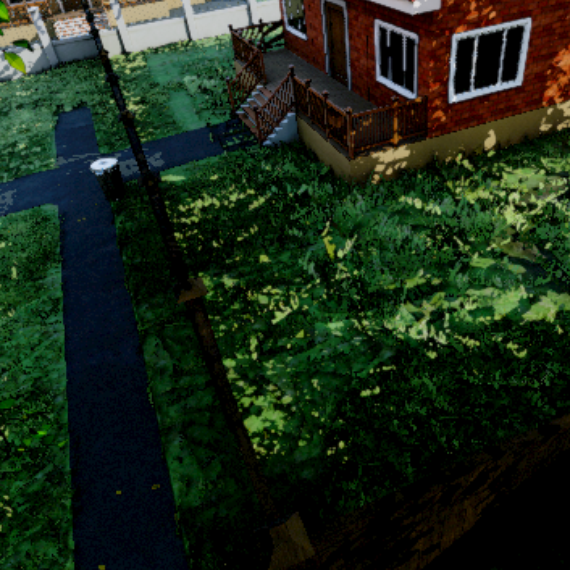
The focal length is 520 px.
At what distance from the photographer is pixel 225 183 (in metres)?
13.2

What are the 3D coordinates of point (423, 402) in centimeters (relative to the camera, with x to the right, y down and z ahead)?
(197, 168, 707)

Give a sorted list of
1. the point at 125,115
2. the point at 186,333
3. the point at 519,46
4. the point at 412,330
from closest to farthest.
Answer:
the point at 412,330 → the point at 186,333 → the point at 125,115 → the point at 519,46

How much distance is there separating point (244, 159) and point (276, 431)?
911cm

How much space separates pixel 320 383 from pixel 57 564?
401cm

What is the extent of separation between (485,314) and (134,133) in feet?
24.7

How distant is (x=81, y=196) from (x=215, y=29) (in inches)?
631

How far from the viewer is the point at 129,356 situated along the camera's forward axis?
8.92 metres

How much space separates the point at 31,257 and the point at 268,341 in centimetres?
643

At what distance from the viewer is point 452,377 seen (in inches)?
283

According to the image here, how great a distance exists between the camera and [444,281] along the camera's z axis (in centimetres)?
904

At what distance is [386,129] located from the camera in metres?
11.8

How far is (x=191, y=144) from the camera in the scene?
51.5 feet

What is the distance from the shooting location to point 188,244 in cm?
1138

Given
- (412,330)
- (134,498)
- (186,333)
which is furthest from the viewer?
(186,333)

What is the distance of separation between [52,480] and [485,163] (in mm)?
11136

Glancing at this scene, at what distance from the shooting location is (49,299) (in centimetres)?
1060

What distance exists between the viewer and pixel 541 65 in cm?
1207

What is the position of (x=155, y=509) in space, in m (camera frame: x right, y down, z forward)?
(-1.63, 2.88, 6.53)

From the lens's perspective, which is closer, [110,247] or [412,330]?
[412,330]

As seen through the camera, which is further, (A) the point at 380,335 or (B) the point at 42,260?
(B) the point at 42,260

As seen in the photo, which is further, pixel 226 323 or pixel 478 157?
pixel 478 157

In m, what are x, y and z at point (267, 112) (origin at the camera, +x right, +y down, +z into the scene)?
(-0.42, -4.56, 14.28)
